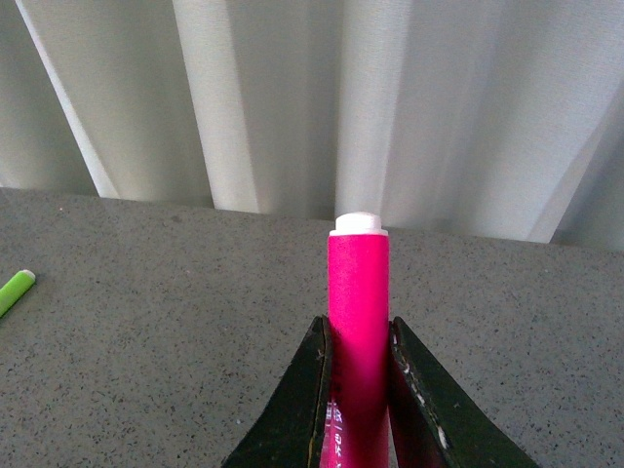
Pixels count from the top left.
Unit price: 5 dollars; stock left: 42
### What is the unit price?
5 dollars

### Looking at this photo, would you say point x=596, y=122 is nearer to the camera than point x=531, y=420? True or false?
false

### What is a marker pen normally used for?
Writing or drawing

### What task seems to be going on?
The gripper seems to be picking up or moving an object over a grey surface.

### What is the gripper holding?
A bright pink pen-like stick with a white end

### Depth reading at the pink pen at x=358, y=274?
89 millimetres from the camera.

### Point x=191, y=31: more than 200 millimetres from the lens or not? True or false?
true

### Say whether point x=538, y=147 is located less than 730 millimetres from the camera that shot this. True or false?
true

